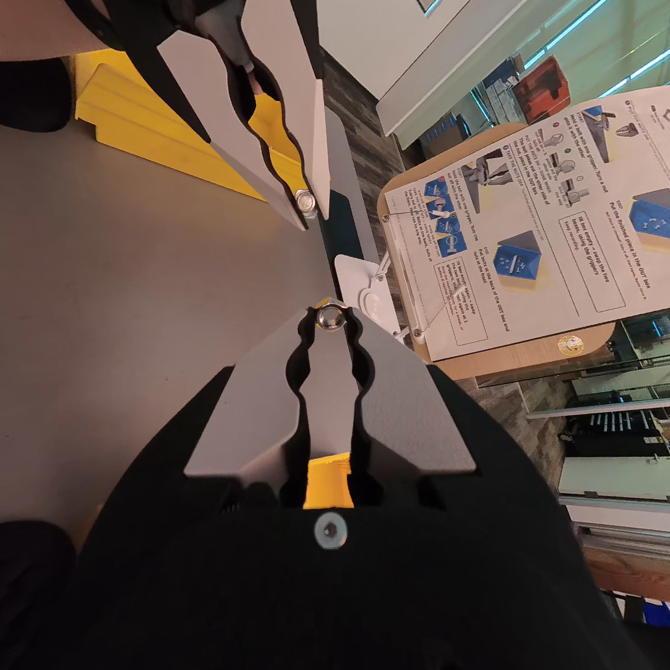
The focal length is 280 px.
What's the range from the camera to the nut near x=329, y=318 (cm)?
15 centimeters
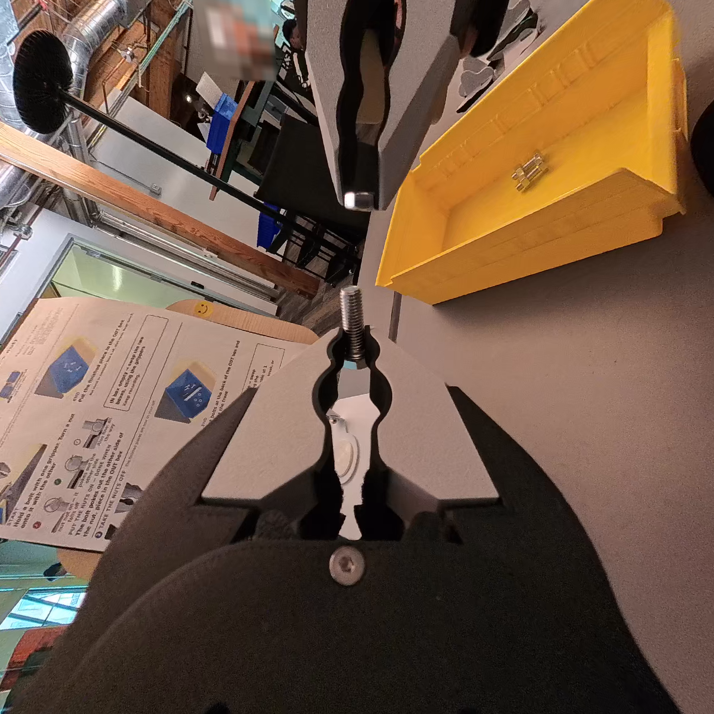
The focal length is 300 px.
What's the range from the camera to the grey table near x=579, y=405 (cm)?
26 centimeters
